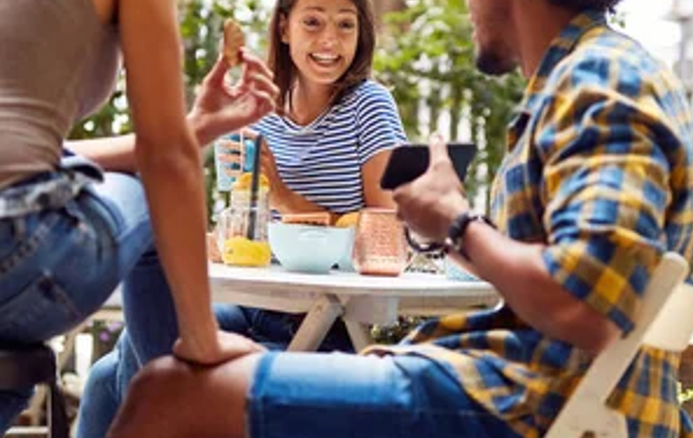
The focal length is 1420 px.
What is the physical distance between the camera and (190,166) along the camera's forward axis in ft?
6.51

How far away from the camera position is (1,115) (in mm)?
1887

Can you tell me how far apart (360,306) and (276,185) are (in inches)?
39.4

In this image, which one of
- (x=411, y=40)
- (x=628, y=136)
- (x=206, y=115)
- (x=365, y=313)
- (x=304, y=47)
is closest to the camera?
(x=628, y=136)

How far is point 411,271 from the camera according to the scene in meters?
3.45

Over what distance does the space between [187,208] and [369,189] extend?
1902mm

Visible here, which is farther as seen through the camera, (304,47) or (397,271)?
(304,47)

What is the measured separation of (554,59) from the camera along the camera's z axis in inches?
82.3

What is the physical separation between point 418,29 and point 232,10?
54.0 inches

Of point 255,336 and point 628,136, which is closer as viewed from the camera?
point 628,136

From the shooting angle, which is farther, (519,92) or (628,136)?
(519,92)

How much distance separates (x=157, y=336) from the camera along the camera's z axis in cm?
256

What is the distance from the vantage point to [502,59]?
7.27 feet

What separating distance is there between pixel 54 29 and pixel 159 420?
0.57 metres

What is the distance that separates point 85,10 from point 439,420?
745 mm

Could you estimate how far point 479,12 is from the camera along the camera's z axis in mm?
2190

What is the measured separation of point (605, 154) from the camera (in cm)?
185

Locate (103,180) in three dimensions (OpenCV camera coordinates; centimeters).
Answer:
(-35, -5, 202)

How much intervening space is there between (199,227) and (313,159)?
1.93m

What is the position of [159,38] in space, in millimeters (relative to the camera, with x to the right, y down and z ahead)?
(-262, -254, 1977)

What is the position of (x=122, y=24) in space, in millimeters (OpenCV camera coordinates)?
(-314, -273, 1973)

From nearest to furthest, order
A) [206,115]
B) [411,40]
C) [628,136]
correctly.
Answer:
[628,136], [206,115], [411,40]
